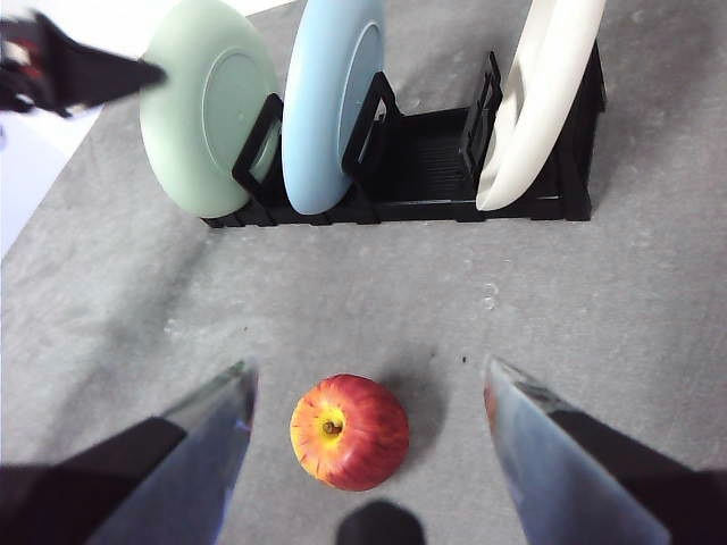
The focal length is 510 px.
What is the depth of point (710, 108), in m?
0.372
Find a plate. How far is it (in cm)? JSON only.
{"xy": [198, 116], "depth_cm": 42.9}
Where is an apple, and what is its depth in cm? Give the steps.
Pixel: (349, 425)
Edge pixels: (296, 405), (404, 459)
Apparent size = √((404 − 296)² + (459 − 405)²) = 121 px
Real size ≈ 7.6 cm
Distance from the camera = focal length × real size ÷ apparent size = 510 × 7.6 ÷ 121 = 32.0 cm
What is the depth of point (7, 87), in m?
0.351
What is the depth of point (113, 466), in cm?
7.8
